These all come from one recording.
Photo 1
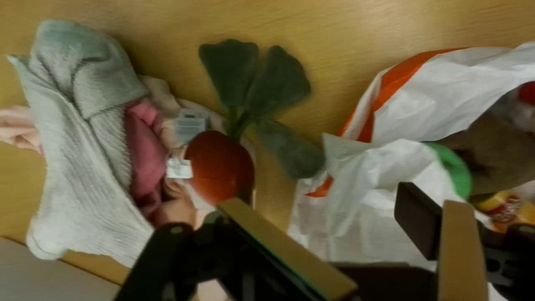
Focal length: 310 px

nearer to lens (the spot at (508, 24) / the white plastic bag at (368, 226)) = white plastic bag at (368, 226)
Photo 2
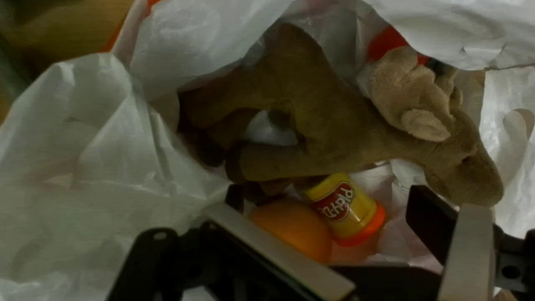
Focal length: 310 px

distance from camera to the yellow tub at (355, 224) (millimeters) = 248
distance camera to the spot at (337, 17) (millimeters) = 230
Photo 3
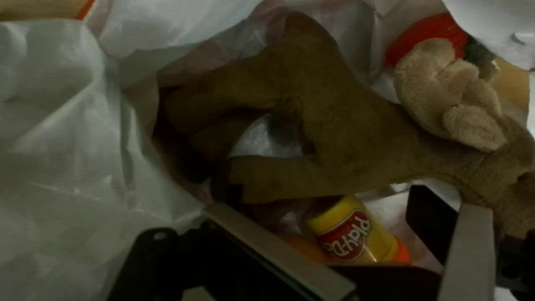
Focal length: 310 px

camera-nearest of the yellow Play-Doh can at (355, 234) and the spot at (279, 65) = spot at (279, 65)
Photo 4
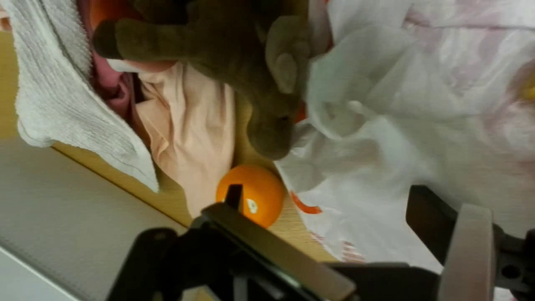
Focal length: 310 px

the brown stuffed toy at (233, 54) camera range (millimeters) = 239
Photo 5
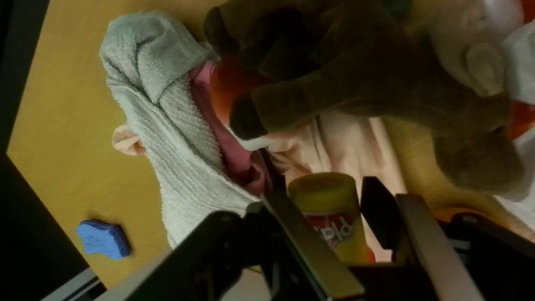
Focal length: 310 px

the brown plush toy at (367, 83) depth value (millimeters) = 171
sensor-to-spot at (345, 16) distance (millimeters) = 177
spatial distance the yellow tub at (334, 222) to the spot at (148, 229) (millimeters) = 449
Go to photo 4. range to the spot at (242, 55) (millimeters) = 243
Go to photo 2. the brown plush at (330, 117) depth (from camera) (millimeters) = 202
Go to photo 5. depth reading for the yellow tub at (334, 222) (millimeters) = 140
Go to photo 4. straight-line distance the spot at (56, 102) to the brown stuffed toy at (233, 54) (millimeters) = 189
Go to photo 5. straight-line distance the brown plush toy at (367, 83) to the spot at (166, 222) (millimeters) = 228
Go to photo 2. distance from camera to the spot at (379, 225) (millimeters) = 250
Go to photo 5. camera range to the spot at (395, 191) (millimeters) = 263
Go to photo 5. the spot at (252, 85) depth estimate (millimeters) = 201
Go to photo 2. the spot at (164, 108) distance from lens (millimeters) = 209
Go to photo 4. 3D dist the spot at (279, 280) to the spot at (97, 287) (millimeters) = 344
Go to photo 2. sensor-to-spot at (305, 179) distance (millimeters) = 257
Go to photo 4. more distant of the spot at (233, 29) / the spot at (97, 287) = spot at (97, 287)
